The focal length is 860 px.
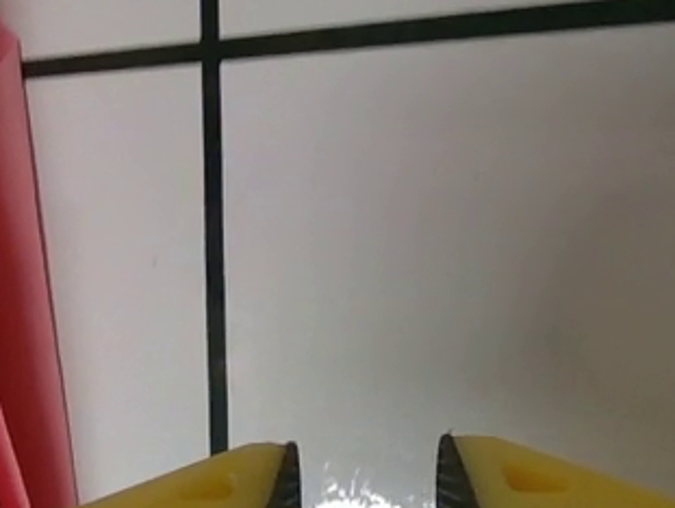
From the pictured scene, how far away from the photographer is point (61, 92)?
15.8 cm

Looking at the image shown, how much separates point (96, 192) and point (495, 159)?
0.076 meters

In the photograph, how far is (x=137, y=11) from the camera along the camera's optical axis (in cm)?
14.7

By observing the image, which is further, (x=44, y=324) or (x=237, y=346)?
(x=44, y=324)

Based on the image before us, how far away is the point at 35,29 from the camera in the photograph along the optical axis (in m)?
0.160

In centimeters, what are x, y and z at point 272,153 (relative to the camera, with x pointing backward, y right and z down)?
(-13.5, -1.0, -1.6)

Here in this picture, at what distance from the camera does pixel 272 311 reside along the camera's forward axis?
0.138 meters

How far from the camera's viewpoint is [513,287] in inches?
4.62

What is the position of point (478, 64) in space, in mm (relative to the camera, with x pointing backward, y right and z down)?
(-116, 19, -26)

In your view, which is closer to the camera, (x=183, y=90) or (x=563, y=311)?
(x=563, y=311)

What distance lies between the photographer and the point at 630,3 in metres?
0.105

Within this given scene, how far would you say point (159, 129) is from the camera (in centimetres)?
14.7

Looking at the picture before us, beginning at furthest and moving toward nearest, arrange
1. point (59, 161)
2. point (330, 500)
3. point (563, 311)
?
point (59, 161)
point (330, 500)
point (563, 311)

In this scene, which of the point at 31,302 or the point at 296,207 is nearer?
the point at 296,207

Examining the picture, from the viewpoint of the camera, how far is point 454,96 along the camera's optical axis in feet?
0.389

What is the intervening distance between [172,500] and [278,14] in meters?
0.080

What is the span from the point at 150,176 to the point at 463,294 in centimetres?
6.0

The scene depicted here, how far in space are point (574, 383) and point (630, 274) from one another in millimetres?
16

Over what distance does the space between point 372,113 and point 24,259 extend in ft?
0.257

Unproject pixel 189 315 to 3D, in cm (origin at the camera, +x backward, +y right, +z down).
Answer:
(-14.7, -2.5, 1.0)

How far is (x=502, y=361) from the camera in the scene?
11.9 cm

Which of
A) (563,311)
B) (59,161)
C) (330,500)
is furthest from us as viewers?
(59,161)

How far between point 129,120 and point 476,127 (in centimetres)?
6.5
